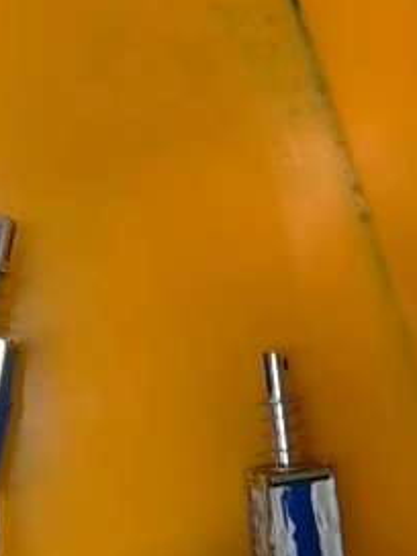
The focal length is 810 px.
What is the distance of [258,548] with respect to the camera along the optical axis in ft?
0.507

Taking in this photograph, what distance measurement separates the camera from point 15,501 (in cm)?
15.7

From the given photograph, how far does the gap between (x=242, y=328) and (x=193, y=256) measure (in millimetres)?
18

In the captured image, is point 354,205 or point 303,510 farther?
point 354,205

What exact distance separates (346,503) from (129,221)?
0.074m

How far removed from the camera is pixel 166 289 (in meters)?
0.165

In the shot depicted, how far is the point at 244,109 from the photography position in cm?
17.1

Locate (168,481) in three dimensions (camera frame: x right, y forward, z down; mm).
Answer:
(-8, 162, 41)

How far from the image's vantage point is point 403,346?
6.77 inches

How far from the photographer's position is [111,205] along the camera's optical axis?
0.540 feet

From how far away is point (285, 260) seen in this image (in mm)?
169

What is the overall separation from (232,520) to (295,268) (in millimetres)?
54

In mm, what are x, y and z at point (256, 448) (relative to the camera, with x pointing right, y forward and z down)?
(10, 165, 35)

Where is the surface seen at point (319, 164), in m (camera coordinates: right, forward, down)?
(0.024, 0.172, -0.024)

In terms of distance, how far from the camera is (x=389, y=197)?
6.38 inches

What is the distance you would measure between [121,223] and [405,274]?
0.195ft

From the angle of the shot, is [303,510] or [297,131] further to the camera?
[297,131]

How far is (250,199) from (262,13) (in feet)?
0.132

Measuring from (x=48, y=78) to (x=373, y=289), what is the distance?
79 millimetres

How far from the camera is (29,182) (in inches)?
6.40
